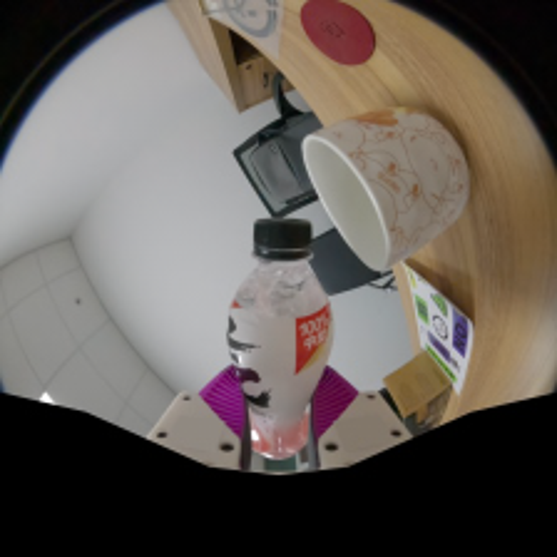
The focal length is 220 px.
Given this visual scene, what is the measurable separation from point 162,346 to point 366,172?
200.1 centimetres

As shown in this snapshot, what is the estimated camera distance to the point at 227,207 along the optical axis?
131.8 centimetres

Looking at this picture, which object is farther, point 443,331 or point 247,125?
point 247,125

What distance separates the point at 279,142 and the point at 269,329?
2.766 ft

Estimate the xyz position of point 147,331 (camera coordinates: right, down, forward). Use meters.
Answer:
(-1.136, 0.471, 1.597)

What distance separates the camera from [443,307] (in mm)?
199

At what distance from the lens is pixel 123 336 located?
1.604m

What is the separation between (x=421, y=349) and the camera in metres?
0.329

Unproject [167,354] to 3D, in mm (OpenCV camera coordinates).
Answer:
(-990, 683, 1672)

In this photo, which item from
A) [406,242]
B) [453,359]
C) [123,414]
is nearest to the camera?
[406,242]

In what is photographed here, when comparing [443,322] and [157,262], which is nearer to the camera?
[443,322]

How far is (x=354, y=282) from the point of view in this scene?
1.223 meters

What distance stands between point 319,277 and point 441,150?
3.877ft

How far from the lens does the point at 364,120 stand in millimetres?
81

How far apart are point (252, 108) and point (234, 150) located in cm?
53.5

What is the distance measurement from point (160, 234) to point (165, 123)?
33.27 inches

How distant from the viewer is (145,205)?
1272 millimetres

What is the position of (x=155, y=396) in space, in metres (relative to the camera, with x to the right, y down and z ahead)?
(-1.164, 1.121, 1.566)

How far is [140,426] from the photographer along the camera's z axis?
116.5cm

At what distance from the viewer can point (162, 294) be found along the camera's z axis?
1.492m

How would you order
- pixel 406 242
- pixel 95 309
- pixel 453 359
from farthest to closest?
pixel 95 309 → pixel 453 359 → pixel 406 242

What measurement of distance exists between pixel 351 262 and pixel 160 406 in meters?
2.032
